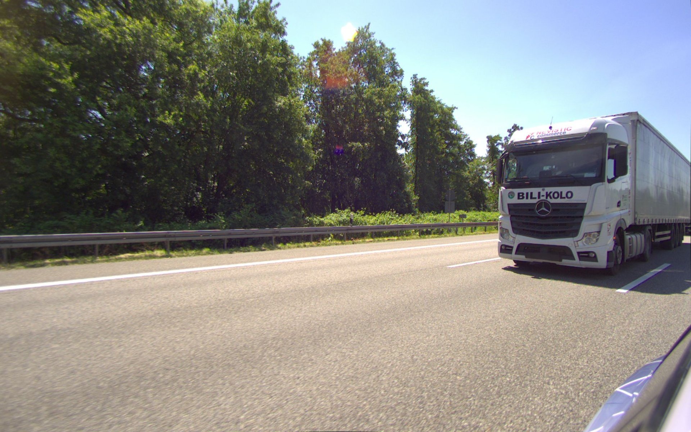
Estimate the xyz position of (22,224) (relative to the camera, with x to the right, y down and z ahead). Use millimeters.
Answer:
(-10012, 383, 11243)

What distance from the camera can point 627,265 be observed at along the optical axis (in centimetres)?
982

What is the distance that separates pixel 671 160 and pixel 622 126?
7.05m

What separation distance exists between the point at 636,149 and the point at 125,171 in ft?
67.0

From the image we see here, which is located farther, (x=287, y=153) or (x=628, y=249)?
(x=287, y=153)

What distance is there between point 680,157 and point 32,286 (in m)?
20.9

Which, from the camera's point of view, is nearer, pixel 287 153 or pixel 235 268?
pixel 235 268

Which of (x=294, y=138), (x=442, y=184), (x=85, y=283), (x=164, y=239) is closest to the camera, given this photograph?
(x=85, y=283)

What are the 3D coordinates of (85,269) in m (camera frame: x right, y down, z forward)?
(-6.28, 1.37, 8.77)

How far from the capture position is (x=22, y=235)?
9.37 meters

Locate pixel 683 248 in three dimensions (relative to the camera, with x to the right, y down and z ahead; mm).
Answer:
(13739, 1397, 14332)

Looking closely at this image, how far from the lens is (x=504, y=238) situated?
9.64 metres

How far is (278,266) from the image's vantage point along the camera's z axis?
938 centimetres

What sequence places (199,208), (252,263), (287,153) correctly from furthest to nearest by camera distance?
(199,208) > (287,153) > (252,263)

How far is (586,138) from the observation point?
8.38 m

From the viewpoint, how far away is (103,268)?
355 inches

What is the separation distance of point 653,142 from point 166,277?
44.8 ft

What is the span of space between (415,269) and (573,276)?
3.49 metres

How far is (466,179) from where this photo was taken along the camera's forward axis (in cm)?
6805

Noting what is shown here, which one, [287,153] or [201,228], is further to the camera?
[287,153]

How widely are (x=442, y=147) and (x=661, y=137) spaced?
41992mm

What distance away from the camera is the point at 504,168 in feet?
33.1

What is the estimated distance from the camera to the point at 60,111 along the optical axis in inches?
522
